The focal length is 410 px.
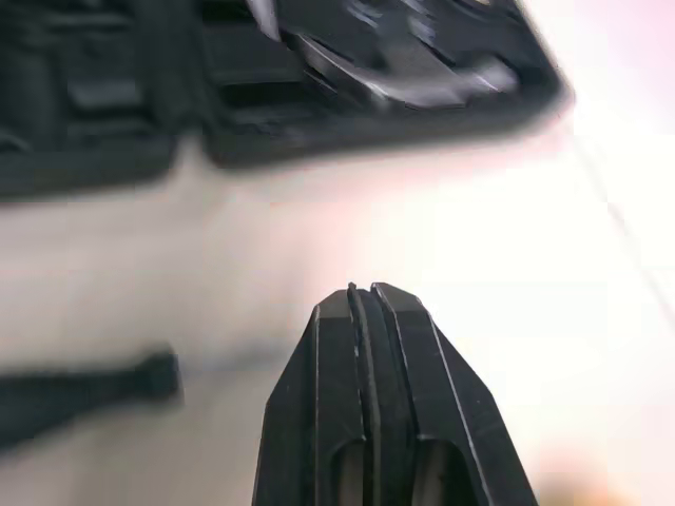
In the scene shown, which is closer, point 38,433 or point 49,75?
point 38,433

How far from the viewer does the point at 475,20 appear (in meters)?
0.217

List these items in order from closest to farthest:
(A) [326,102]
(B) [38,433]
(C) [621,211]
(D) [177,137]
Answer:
(B) [38,433] < (D) [177,137] < (A) [326,102] < (C) [621,211]

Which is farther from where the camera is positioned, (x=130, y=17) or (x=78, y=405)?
(x=130, y=17)

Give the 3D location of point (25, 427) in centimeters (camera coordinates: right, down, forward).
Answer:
(-8.5, 4.7, 11.3)

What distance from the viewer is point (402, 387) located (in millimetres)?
63

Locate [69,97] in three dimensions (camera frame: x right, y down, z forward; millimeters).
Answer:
(-103, -61, 158)

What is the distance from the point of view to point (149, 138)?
0.490 ft

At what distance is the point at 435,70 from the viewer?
0.636 feet

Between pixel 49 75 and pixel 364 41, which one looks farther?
pixel 364 41

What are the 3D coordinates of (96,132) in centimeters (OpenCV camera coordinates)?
(-9.5, -4.8, 16.2)

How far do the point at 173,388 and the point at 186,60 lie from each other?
126 mm

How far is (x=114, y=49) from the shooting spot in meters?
0.166

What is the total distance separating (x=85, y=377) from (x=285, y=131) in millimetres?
111

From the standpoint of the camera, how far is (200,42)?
17.0 cm

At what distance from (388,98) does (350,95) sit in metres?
0.017

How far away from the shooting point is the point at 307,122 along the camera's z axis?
0.174 m

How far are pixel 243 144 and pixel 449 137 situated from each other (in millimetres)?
98

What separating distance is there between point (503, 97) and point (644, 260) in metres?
0.114

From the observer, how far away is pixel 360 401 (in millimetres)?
60

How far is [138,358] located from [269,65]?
0.127 m

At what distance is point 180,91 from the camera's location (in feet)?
0.526

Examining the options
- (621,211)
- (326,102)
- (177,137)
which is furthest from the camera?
(621,211)
